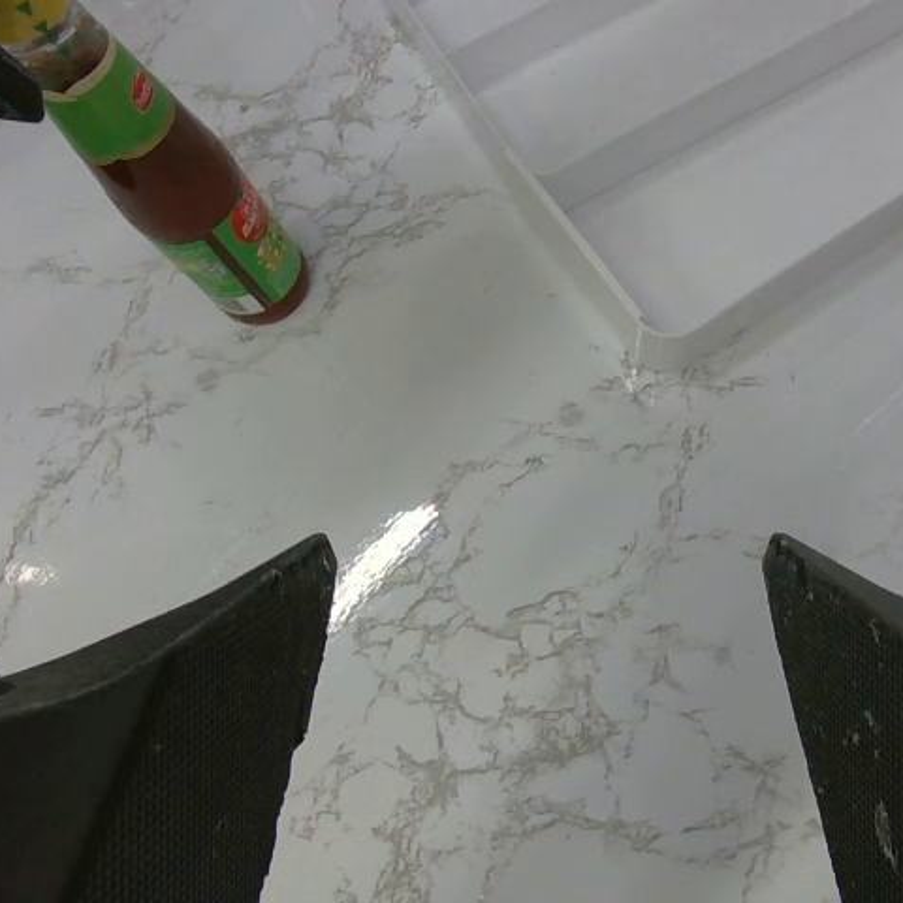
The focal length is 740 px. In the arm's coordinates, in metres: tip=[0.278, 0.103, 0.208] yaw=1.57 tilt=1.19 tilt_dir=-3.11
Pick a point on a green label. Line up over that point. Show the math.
Green label: at (117, 111)
Spot straight below the gripper: (579, 638)
Error right in the image ≈ -0.159 m
Error up in the image ≈ 0.174 m
Image right, in the arm's axes = (cos(yaw), sin(yaw)) = (cos(1.57), sin(1.57)) = (0.001, 1.000)
Image up, in the arm's axes = (-sin(yaw), cos(yaw)) = (-1.000, 0.001)
Move = error right * image right + error up * image up = -0.159 * (0.001, 1.000) + 0.174 * (-1.000, 0.001) = (-0.174, -0.159) m
Target = tip + move = (0.278, 0.103) + (-0.174, -0.159) = (0.104, -0.056) m
Length of the move = sqrt((-0.174)^2 + (-0.159)^2) = 0.236 m
Already lined up (within 0.02 m)? 0.236 >= 0.02, so no
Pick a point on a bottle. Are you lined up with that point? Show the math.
Bottle: at (175, 183)
Spot straight below the gripper: (579, 638)
Error right in the image ≈ -0.158 m
Error up in the image ≈ 0.172 m
Image right, in the arm's axes = (cos(yaw), sin(yaw)) = (cos(1.57), sin(1.57)) = (0.001, 1.000)
Image up, in the arm's axes = (-sin(yaw), cos(yaw)) = (-1.000, 0.001)
Move = error right * image right + error up * image up = -0.158 * (0.001, 1.000) + 0.172 * (-1.000, 0.001) = (-0.172, -0.158) m
Target = tip + move = (0.278, 0.103) + (-0.172, -0.158) = (0.106, -0.055) m
Length of the move = sqrt((-0.172)^2 + (-0.158)^2) = 0.234 m
Lined up (within 0.02 m)? 0.234 >= 0.02, so no
